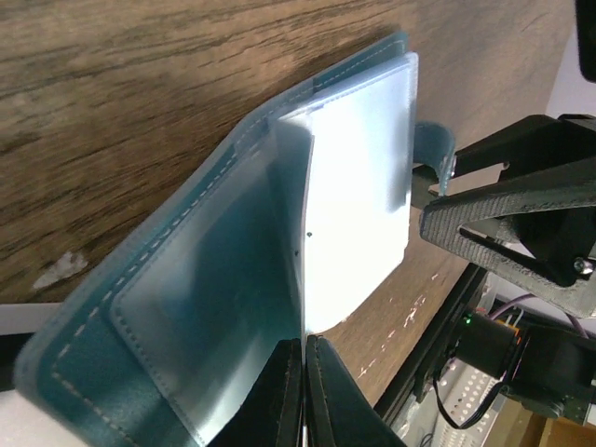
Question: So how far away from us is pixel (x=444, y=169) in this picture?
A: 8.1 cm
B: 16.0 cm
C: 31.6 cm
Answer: B

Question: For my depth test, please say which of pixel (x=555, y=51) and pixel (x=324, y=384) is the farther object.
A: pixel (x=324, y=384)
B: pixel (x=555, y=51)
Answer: B

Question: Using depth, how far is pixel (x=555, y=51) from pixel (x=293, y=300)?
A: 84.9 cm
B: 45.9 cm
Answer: B

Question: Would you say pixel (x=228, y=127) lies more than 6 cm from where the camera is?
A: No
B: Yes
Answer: B

